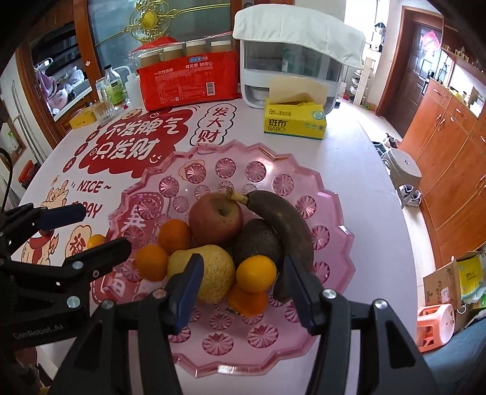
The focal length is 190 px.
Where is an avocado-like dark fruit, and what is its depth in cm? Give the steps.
Pixel: (257, 239)
Opposite edges: (235, 242), (282, 246)
Apparent size = sqrt((282 - 235)**2 + (246 - 242)**2) = 47 px
Actual size ~ 5.0 cm
Depth = focal length * actual size / apparent size = 190 * 5.0 / 47 = 20.2 cm
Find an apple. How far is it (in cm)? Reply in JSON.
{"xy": [215, 217], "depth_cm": 19.6}
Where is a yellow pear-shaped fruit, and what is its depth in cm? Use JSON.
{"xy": [218, 279], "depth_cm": 15.3}
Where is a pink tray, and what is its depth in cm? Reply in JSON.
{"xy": [220, 340], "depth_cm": 14.1}
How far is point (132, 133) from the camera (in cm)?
40.4
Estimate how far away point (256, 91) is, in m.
0.40
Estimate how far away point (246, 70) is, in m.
0.35
